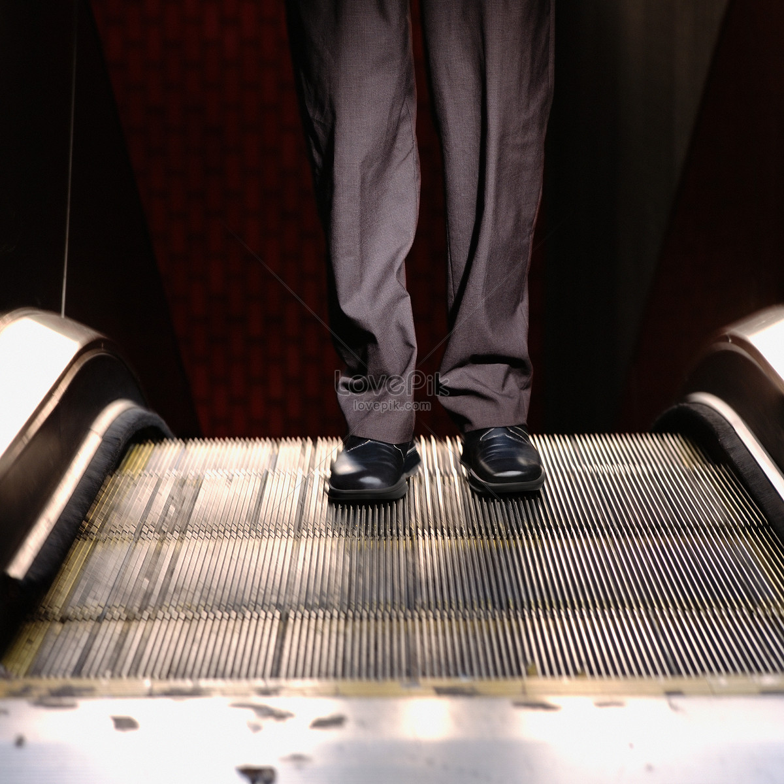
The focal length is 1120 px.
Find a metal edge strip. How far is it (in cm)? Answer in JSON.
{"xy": [65, 489], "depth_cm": 145.1}
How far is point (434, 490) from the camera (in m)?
1.58
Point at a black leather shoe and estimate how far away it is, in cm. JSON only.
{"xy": [372, 470], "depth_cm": 150.8}
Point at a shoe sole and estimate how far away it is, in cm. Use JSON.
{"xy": [380, 491], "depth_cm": 150.6}
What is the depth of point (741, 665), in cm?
121.6
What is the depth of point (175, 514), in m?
1.53
